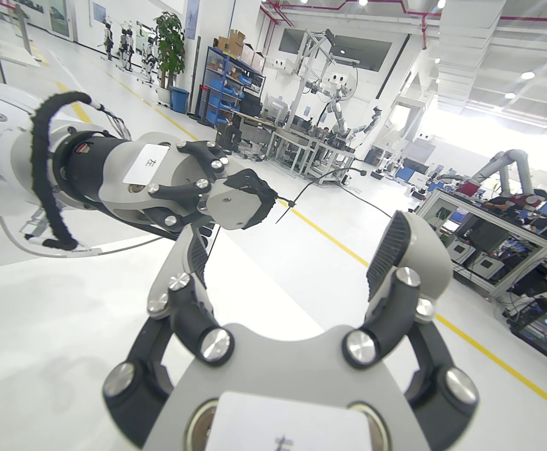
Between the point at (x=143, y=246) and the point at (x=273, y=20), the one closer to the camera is the point at (x=143, y=246).
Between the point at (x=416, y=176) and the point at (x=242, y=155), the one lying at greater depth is the point at (x=416, y=176).
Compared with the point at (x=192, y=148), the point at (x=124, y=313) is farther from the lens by 17 cm.
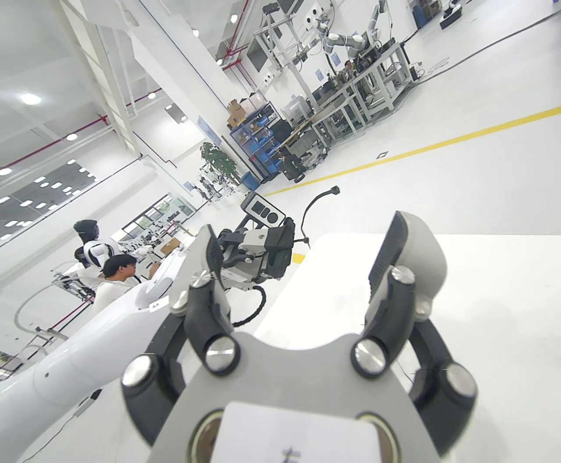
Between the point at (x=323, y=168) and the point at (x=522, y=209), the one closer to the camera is the point at (x=522, y=209).
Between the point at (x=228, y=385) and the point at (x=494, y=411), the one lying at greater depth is the point at (x=494, y=411).
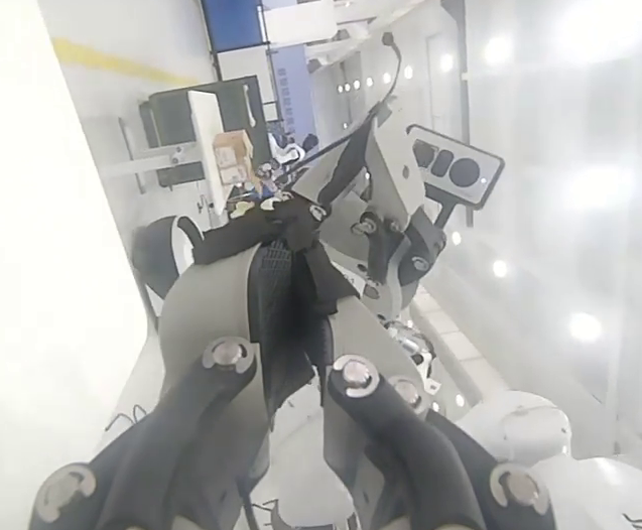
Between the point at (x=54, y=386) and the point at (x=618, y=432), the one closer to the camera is the point at (x=54, y=386).
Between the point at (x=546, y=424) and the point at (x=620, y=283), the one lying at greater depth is the point at (x=620, y=283).
